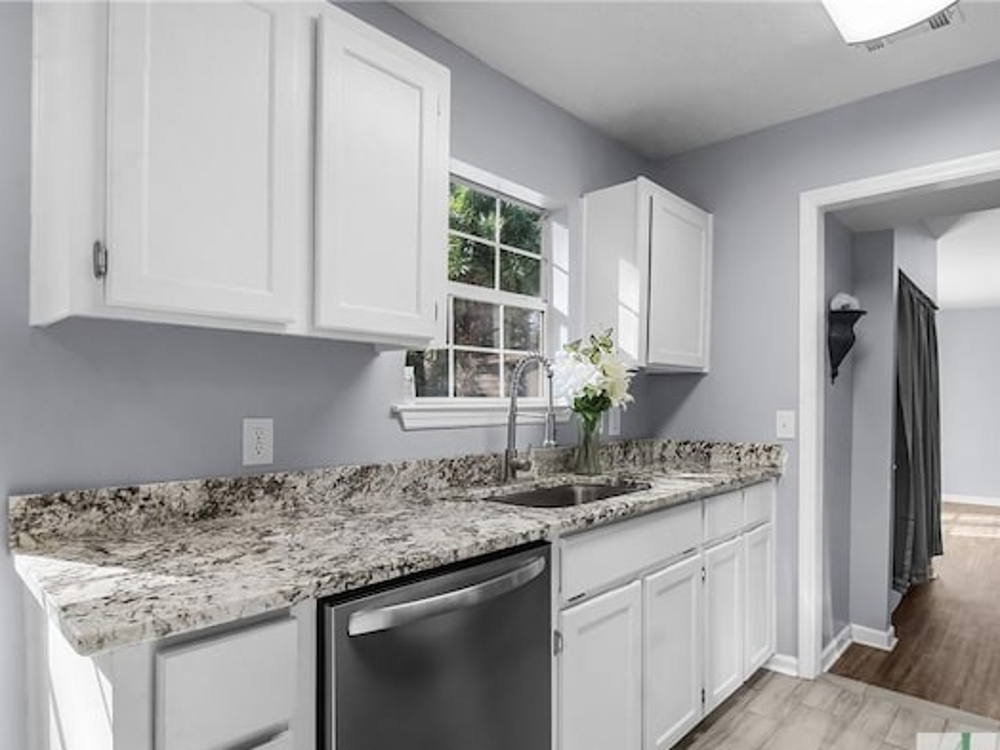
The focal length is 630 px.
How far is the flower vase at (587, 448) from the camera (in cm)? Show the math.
Edge pixels: (590, 413), (588, 475)
Actual size ≈ 24.9 cm
Size in pixels = √((590 - 588)² + (475 - 413)²) = 62 px
Depth = focal length · actual size / size in pixels = 630 · 24.9 / 62 = 253.0 cm
